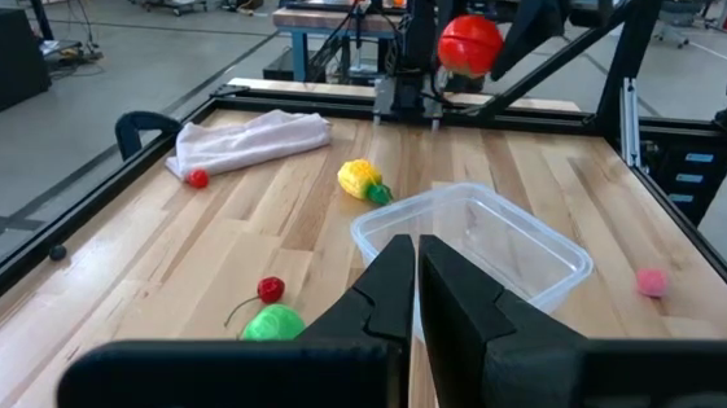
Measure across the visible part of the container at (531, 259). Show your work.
Actual size ≈ 20.7 cm
Edge pixels: (372, 211), (592, 268)
Apparent size = √((592 − 372)² + (268 − 211)²) = 227 px
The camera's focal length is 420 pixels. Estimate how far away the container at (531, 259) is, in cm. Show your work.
Distance = focal length × actual size ÷ apparent size = 420 × 20.7 ÷ 227 = 38.3 cm
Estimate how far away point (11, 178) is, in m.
2.149
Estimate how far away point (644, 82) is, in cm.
353.5
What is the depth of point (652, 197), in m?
0.592
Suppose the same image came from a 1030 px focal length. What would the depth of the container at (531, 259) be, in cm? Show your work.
Distance = focal length × actual size ÷ apparent size = 1030 × 20.7 ÷ 227 = 93.9 cm
